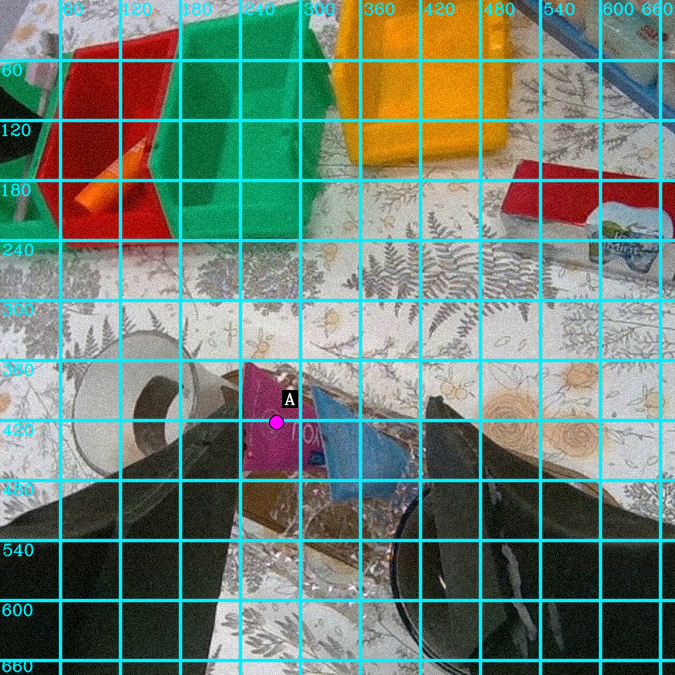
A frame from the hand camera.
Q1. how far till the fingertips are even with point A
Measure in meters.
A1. 0.052

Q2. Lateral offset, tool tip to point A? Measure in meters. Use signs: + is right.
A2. -0.027

